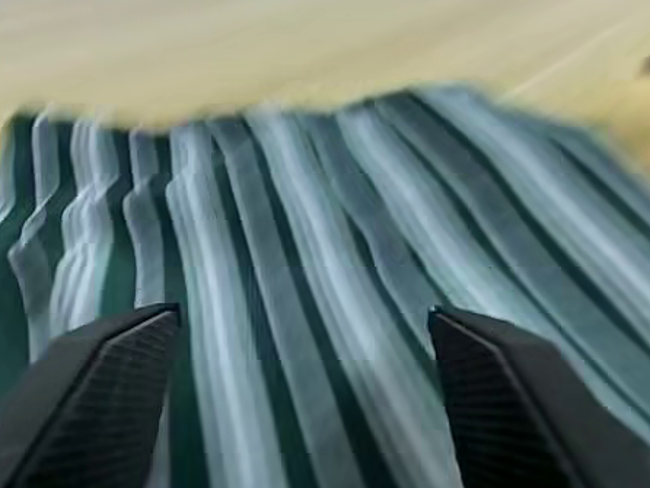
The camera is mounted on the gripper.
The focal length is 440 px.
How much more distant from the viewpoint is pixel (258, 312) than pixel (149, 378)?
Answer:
~60 millimetres
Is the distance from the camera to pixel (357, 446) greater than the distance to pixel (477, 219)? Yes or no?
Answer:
No
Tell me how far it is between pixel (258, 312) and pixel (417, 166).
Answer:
~100 millimetres
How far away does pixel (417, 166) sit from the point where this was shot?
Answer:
~197 millimetres
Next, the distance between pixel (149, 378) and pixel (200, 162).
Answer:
~135 millimetres
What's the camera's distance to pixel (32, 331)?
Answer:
~129 millimetres
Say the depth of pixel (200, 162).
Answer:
~196 millimetres
